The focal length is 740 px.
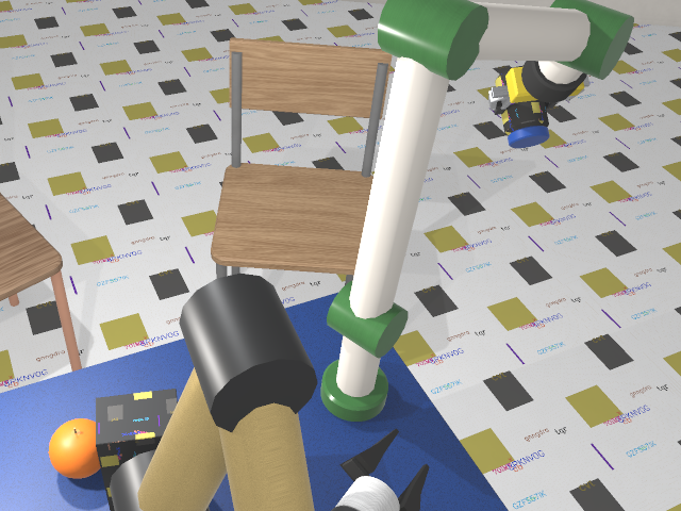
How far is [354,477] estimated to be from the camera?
0.869 meters

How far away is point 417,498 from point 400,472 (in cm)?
13.7

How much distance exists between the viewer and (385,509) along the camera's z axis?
0.826m

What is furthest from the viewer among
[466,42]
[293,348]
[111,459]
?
[111,459]

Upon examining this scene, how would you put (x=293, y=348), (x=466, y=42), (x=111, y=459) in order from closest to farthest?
1. (x=293, y=348)
2. (x=466, y=42)
3. (x=111, y=459)

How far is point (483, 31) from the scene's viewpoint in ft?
2.412

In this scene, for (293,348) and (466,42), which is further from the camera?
(466,42)

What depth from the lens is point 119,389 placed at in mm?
1071

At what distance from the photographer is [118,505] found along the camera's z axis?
2.595 feet

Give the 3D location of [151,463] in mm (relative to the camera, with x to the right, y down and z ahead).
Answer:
(-194, 214, 754)

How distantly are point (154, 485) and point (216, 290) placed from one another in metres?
0.230

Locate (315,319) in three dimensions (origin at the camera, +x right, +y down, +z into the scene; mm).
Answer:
(-41, 105, 1211)

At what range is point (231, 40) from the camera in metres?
1.891

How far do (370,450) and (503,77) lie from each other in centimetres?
55.7

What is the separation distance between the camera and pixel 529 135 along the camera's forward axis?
1.050 meters

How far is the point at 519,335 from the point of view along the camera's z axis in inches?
94.55

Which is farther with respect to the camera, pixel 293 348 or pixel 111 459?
pixel 111 459

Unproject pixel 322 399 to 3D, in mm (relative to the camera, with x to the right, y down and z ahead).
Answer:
(-26, 211, 1085)

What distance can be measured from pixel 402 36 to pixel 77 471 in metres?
0.655

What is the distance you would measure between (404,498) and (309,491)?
220 mm

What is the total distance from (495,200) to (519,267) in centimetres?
37.4

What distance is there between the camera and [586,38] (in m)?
0.830
